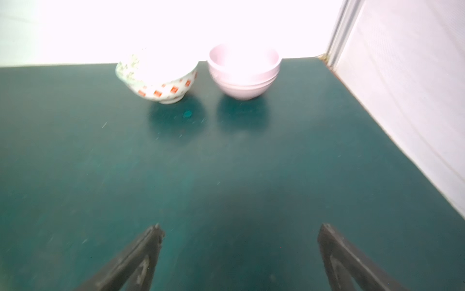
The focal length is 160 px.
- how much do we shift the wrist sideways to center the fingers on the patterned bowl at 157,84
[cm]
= left by 11.4
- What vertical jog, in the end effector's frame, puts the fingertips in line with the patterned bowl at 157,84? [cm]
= up by 5.4
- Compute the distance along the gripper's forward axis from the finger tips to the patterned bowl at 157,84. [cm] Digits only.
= 18.2
